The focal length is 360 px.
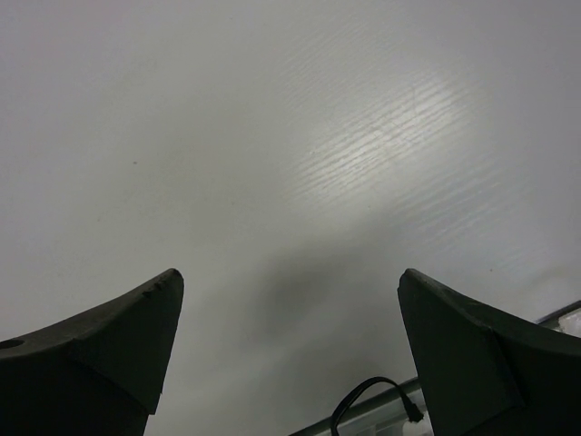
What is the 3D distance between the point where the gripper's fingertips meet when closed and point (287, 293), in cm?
10.7

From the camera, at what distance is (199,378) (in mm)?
271

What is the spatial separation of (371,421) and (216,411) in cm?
11.6

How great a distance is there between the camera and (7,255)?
0.298 metres

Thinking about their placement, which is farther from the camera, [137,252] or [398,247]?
[137,252]

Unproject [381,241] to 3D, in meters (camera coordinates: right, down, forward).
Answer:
(0.057, 0.014, 0.236)

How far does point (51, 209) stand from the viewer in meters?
0.286

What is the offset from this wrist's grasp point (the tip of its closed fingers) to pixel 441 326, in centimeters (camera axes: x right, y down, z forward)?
(4.6, 0.8, -4.3)

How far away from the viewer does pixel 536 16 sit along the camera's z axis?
208 millimetres

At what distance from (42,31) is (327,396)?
351 mm

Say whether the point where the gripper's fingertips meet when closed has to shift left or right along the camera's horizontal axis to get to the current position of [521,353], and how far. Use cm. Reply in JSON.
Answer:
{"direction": "right", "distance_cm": 4.6}

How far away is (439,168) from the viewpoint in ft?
0.739

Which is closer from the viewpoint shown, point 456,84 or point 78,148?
point 456,84

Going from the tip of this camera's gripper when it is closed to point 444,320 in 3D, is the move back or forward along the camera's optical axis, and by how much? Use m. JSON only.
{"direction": "back", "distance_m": 0.045}

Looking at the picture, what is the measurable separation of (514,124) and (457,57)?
0.054 metres

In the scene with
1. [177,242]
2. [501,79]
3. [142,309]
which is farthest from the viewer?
[177,242]

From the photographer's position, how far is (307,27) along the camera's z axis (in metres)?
0.235

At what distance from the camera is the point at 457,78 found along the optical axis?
219mm

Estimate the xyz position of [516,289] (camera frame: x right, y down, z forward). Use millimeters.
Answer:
(138, 43, 221)

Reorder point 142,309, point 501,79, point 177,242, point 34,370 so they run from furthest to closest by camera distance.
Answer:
point 177,242, point 501,79, point 142,309, point 34,370

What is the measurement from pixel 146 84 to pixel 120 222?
0.347 ft

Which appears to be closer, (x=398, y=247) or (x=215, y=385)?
(x=398, y=247)

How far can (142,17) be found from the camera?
25.8 cm

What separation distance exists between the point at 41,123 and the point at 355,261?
26.9cm

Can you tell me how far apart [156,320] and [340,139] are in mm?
165

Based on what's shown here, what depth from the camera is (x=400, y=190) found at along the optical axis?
231 mm

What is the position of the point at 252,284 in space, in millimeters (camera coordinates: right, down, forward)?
(-30, 46, 256)
